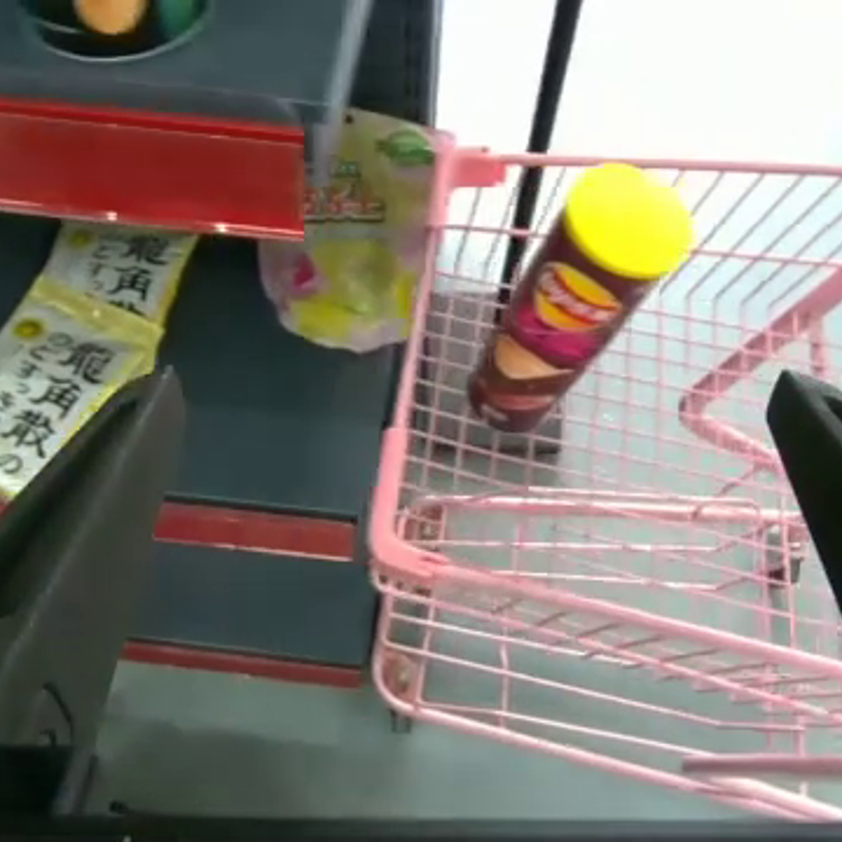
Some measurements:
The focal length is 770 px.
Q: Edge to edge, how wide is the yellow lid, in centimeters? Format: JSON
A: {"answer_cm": 7}
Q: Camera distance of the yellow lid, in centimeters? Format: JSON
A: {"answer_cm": 39}
